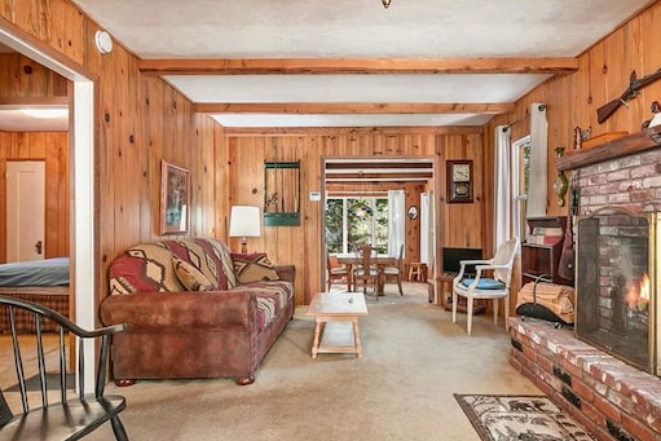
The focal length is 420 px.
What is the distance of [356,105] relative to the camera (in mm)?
4836

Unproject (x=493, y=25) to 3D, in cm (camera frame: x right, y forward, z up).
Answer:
(113, 285, 134)

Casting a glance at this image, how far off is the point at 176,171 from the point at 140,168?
74 cm

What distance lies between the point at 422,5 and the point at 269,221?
4.13 meters

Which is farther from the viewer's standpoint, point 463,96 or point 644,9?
point 463,96

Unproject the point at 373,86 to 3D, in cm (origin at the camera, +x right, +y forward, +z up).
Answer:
(43, 422, 134)

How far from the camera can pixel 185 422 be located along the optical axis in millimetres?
2398

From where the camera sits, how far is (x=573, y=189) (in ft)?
10.5

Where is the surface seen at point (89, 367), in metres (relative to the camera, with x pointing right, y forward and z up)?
(-1.68, 3.08, -1.04)

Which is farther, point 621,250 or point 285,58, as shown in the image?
point 285,58

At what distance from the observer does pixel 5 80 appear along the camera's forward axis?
3.32 meters

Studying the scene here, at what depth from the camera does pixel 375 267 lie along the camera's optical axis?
23.2 feet

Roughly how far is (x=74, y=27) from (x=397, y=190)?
7.72 m

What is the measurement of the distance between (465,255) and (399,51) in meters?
3.31

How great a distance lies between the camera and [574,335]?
8.49 feet

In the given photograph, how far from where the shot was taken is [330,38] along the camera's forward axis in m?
3.14

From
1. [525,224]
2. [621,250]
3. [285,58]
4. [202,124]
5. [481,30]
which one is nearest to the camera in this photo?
[621,250]

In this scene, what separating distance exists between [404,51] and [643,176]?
1916 millimetres

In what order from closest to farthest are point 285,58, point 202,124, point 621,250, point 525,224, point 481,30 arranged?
point 621,250 < point 481,30 < point 285,58 < point 525,224 < point 202,124

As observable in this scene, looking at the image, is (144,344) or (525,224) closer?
(144,344)

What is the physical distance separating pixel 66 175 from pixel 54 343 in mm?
2902

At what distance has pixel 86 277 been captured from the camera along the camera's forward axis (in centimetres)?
301

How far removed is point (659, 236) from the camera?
1.97m
